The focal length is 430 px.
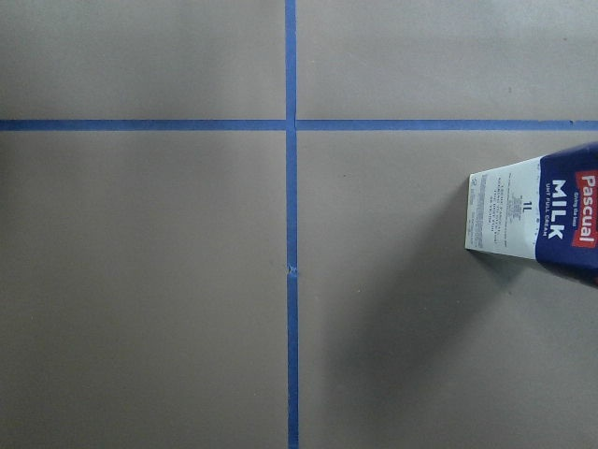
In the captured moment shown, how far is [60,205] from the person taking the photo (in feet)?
1.291

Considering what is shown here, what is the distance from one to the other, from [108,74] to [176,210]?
13.7 centimetres

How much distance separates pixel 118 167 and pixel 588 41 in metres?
0.454

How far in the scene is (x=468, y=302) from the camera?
0.411m

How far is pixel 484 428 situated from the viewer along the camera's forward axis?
1.362 feet

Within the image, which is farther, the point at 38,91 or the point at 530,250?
the point at 38,91

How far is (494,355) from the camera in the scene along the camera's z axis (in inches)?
16.28

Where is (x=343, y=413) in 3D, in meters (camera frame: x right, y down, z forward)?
(0.041, 0.176, 0.410)

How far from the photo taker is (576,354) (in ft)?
1.367

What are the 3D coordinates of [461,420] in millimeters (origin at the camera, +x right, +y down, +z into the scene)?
(154, 184, 414)

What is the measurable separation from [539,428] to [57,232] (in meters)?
0.490

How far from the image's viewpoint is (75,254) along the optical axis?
0.395 metres

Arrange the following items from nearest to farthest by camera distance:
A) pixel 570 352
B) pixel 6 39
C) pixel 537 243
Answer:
pixel 537 243 → pixel 6 39 → pixel 570 352

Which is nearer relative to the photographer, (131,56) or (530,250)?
(530,250)

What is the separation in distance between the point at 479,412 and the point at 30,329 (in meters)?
0.427

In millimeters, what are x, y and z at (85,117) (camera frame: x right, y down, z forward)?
(-193, -99, 392)

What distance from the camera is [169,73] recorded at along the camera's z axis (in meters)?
0.394

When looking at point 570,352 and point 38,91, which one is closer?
point 38,91

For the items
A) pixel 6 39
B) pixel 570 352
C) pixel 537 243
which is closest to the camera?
pixel 537 243

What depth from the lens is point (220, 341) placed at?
403 mm

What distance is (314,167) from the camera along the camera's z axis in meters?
0.402

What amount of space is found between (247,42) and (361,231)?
0.662 ft

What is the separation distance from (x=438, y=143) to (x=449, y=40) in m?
0.095
